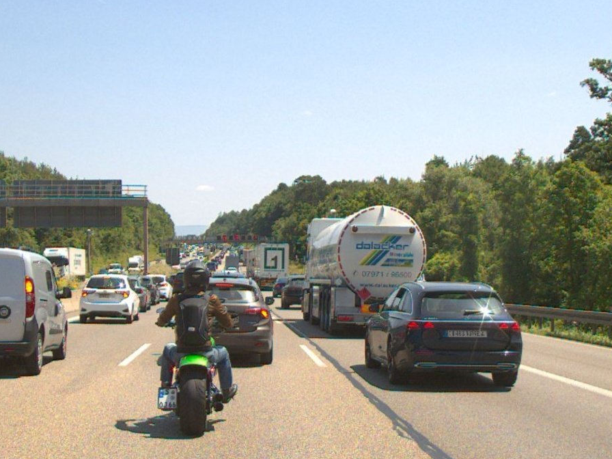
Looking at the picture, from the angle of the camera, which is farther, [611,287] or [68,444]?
[611,287]

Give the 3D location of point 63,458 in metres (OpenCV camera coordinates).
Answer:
(-2.05, 1.84, 9.16)

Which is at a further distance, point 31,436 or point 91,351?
point 91,351

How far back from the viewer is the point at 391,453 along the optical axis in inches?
386

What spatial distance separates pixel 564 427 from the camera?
38.4ft

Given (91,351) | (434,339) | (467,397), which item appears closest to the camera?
(467,397)

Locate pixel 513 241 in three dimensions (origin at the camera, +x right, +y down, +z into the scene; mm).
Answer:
(14726, 812, 78880)

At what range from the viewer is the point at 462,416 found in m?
12.6

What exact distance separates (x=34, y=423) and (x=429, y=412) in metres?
4.56

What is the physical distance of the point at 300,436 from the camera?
10.8 m

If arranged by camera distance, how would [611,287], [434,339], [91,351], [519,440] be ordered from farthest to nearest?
[611,287]
[91,351]
[434,339]
[519,440]

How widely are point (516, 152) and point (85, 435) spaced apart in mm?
70662

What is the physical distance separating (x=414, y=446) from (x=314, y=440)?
3.08 feet

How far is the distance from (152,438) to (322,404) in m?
3.52

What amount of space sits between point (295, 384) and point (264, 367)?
8.86 ft

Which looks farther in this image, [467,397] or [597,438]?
[467,397]

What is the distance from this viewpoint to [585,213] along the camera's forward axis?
68128 millimetres

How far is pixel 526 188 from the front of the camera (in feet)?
234

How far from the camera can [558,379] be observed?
17399mm

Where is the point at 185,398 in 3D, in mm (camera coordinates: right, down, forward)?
(-1145, 1524, 10357)

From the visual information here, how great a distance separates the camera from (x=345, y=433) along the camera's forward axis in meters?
11.0

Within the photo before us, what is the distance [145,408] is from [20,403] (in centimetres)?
162

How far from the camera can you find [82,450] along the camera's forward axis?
9636 mm
